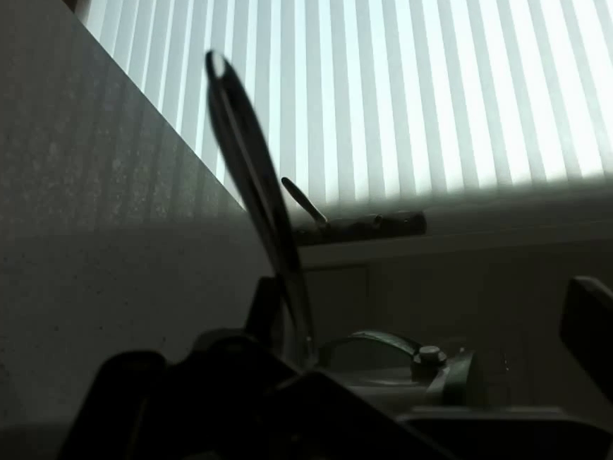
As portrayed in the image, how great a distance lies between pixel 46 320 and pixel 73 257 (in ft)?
0.137

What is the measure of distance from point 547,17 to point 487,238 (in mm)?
494

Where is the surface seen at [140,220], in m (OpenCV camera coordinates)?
(-0.120, -0.007, 0.379)

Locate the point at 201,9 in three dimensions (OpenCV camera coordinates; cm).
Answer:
(-25.0, -52.6, 124.6)

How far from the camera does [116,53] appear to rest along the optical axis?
50.05 inches

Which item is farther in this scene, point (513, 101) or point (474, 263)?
point (513, 101)

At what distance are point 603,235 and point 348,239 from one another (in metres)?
0.389

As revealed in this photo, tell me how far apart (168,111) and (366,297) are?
2.136ft

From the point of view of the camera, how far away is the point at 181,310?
430 mm

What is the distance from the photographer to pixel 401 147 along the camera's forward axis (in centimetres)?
94.6

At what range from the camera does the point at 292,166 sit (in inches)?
39.32

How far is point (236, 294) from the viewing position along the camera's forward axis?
55.0cm

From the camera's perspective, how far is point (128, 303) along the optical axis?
357 millimetres

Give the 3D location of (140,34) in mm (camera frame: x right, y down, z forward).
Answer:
(-405, -477, 1278)

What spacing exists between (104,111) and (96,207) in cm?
6.7

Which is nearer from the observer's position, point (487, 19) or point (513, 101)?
point (513, 101)

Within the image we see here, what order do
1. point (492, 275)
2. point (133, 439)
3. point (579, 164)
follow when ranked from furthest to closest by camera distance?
point (579, 164) → point (492, 275) → point (133, 439)

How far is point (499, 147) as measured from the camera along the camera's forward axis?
89.6cm

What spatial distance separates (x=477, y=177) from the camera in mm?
886

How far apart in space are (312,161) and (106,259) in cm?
68.3

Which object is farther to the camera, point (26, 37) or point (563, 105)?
point (563, 105)

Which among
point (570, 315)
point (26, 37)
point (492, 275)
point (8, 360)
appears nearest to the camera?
point (570, 315)

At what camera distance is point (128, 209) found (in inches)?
14.41
